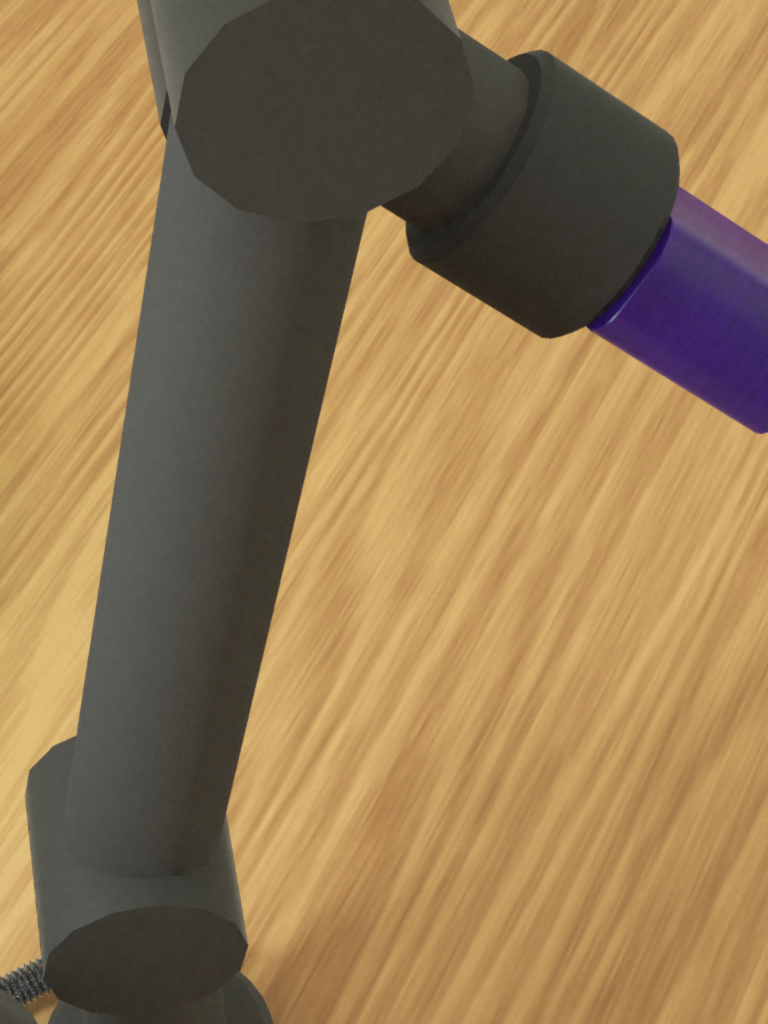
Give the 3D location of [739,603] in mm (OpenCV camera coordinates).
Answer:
(166, 43, 1130)

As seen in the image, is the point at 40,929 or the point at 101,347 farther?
the point at 101,347

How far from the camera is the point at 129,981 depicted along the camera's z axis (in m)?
0.830

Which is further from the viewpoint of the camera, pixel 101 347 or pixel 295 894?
pixel 101 347

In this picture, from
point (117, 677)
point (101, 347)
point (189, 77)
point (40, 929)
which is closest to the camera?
point (189, 77)

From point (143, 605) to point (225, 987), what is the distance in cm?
29.6

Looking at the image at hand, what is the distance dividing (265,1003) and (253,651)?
10.60 inches

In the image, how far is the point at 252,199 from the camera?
0.574m

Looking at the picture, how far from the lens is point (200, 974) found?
83.5 cm

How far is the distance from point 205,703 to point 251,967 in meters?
0.294

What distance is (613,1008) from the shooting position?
0.991 m

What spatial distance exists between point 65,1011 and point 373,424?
1.211ft

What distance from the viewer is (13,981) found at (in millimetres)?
974

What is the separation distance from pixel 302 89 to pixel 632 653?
23.49 inches

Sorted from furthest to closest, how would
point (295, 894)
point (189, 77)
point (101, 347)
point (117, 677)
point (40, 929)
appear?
1. point (101, 347)
2. point (295, 894)
3. point (40, 929)
4. point (117, 677)
5. point (189, 77)

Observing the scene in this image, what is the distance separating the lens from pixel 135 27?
55.52 inches

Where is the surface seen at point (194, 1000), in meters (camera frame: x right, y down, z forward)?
(-0.066, 0.171, 0.847)

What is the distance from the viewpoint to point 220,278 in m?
0.611

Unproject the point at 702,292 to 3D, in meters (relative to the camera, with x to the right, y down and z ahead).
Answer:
(0.090, -0.062, 0.685)

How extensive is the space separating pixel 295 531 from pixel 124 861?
37.7cm

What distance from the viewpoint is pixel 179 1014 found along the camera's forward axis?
2.882 feet

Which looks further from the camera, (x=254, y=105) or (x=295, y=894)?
(x=295, y=894)

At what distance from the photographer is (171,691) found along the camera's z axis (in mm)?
732
